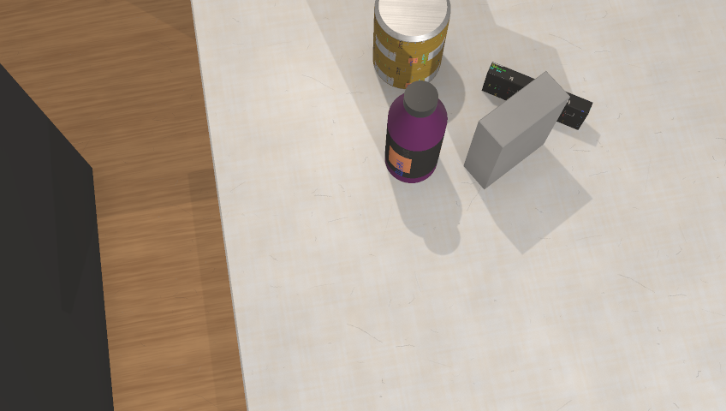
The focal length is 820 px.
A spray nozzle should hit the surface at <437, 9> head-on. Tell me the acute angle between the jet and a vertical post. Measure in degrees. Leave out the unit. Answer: 0
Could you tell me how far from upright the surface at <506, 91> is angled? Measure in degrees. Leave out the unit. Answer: 0
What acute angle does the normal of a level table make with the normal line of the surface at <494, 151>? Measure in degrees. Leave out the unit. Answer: 90
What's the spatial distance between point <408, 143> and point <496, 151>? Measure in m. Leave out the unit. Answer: 0.081
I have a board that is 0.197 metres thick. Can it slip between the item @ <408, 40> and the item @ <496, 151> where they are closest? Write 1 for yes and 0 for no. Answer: 0
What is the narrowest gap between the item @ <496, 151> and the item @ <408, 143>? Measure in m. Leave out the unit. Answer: 0.027
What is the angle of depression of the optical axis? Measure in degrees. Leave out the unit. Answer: 72
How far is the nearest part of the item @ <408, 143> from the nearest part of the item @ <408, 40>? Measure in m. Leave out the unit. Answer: 0.050
